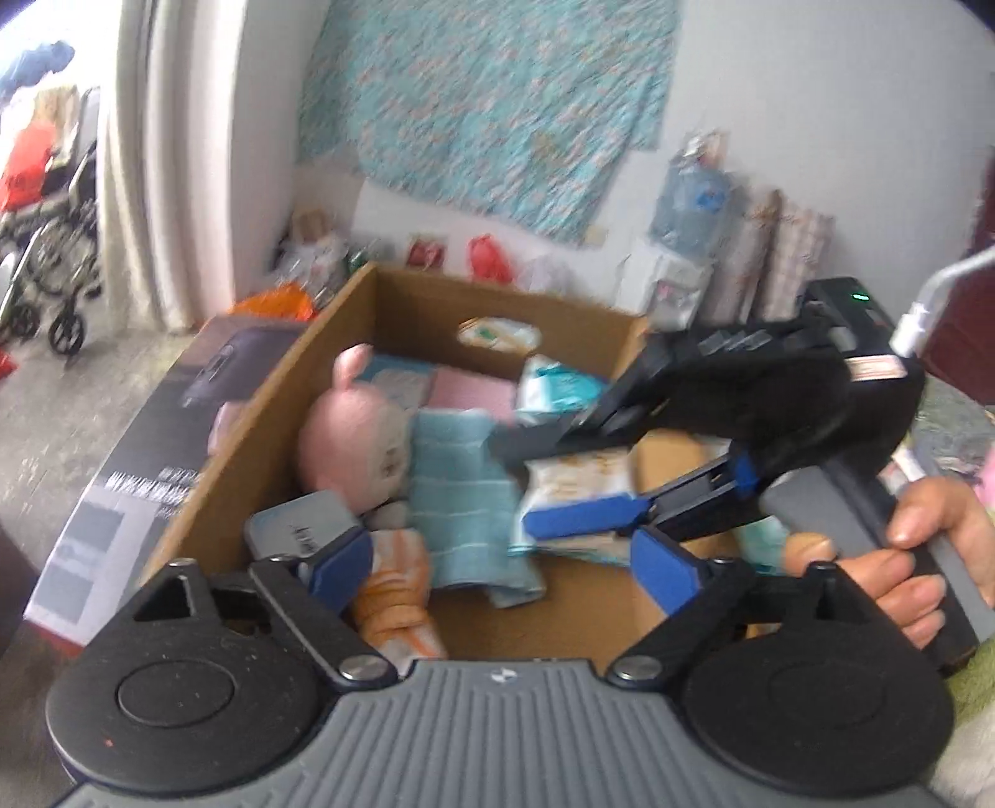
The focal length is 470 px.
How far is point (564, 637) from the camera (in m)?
0.29
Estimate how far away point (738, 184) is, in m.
1.55
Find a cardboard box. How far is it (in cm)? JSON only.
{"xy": [592, 613], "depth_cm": 30.3}
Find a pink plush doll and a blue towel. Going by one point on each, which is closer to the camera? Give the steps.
Pink plush doll: at (354, 450), depth ≈ 27.9 cm
Blue towel: at (464, 500), depth ≈ 33.0 cm
Comparison: 27.9 < 33.0
Closer to the camera: pink plush doll
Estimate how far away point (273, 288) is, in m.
1.41
